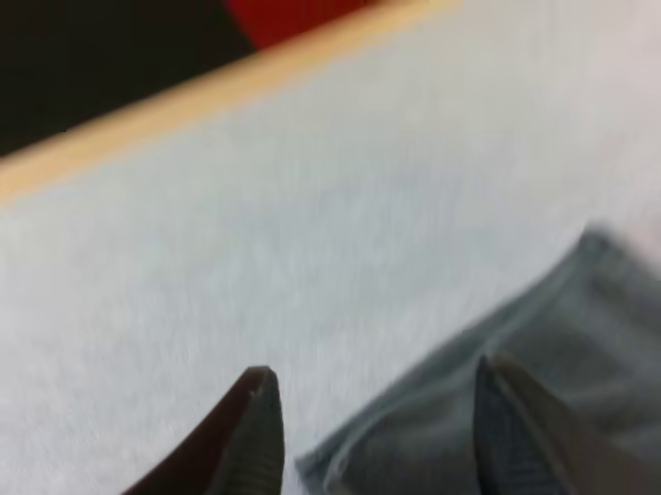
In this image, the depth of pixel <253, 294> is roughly 392mm.
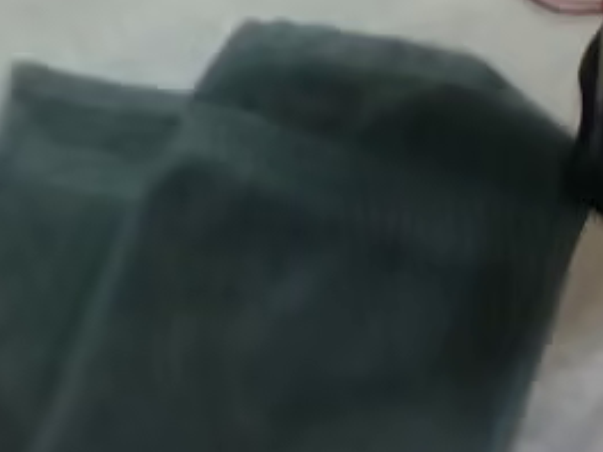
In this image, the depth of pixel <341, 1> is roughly 534mm.
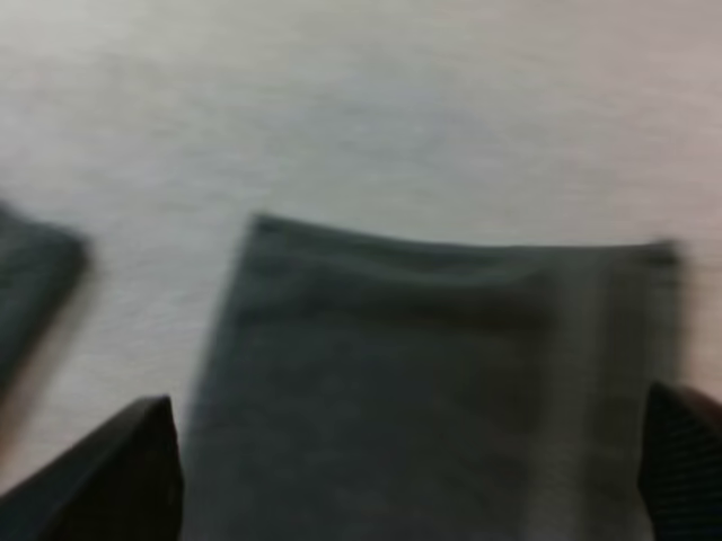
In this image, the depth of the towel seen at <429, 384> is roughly 405mm.
